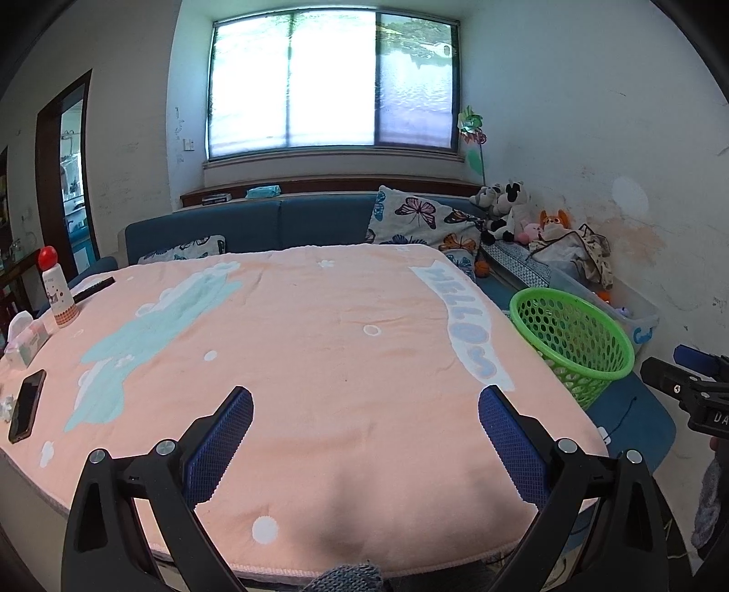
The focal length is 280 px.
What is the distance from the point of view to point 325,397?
285 mm

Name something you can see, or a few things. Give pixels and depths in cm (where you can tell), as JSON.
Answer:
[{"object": "pink blanket", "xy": [318, 364], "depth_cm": 33.2}, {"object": "tissue pack", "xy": [25, 339]}, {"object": "small white crumpled scrap", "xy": [6, 405]}]

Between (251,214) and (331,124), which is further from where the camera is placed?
(331,124)

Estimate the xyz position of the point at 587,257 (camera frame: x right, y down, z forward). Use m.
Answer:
(0.890, -0.205, 0.841)

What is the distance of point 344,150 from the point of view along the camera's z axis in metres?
1.849

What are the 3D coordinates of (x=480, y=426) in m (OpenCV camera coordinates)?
(0.118, 0.118, 0.249)

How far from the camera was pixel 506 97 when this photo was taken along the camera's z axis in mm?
1216

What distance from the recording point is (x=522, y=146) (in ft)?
3.999

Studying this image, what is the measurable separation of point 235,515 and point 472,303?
466 mm

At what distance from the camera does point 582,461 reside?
0.174 feet

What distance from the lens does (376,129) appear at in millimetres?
1869

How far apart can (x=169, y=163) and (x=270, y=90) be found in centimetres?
99.8

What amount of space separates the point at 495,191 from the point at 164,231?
1903mm

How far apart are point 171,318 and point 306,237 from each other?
106.0 cm

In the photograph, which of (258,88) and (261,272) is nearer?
(261,272)

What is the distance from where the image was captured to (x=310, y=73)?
156.7 cm

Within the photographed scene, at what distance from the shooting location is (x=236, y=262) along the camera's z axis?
24.48 inches

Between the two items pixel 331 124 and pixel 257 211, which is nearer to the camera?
pixel 257 211
